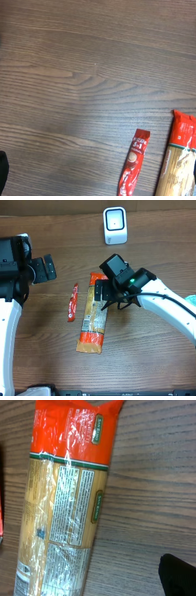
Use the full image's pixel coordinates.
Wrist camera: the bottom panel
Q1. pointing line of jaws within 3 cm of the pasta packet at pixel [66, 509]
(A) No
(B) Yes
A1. (B)

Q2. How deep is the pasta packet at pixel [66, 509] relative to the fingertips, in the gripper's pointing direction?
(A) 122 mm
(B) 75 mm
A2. (B)

